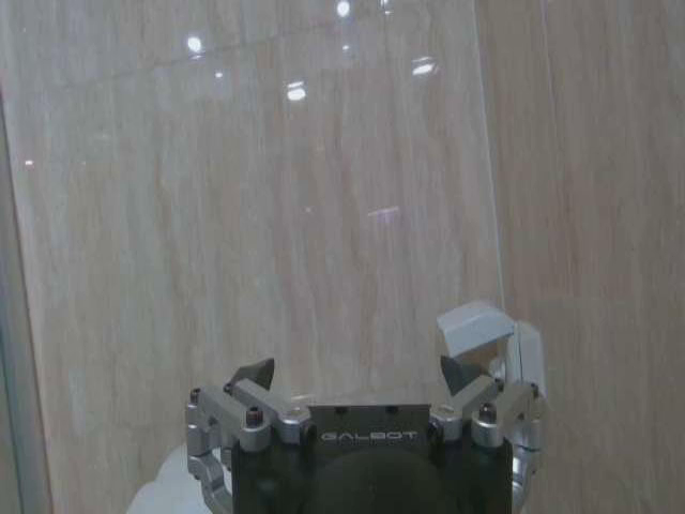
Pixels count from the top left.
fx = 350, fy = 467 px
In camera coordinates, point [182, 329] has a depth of 28 in.
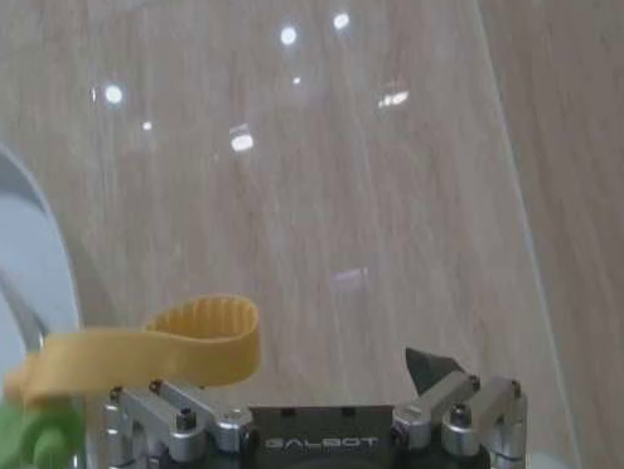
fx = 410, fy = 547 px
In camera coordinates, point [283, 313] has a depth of 17 in.
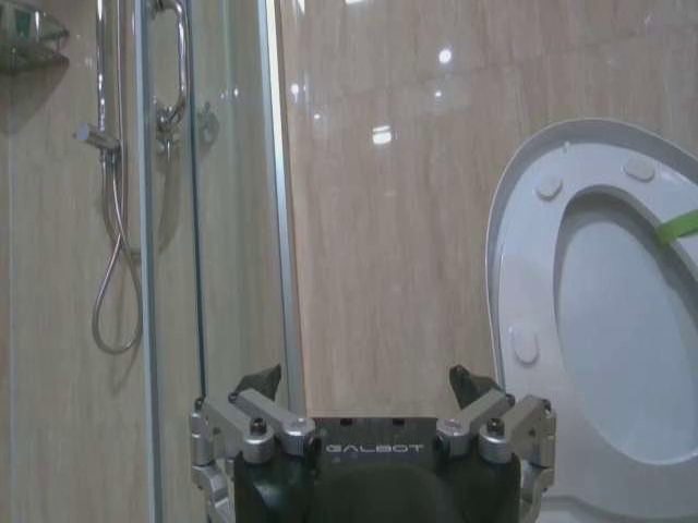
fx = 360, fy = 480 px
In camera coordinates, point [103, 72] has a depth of 38 in.
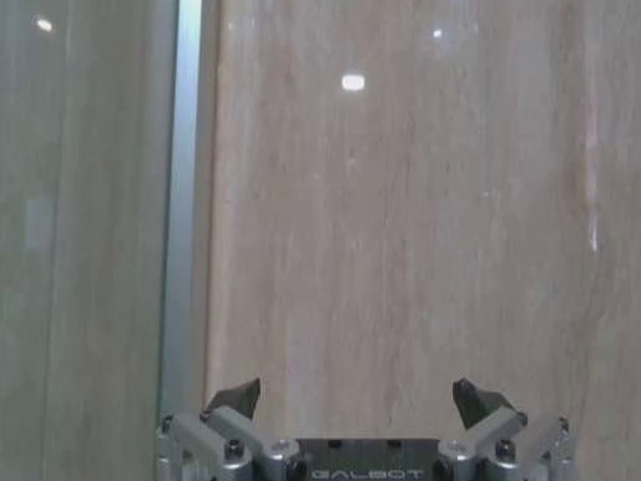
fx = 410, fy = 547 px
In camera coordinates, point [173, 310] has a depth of 14 in.
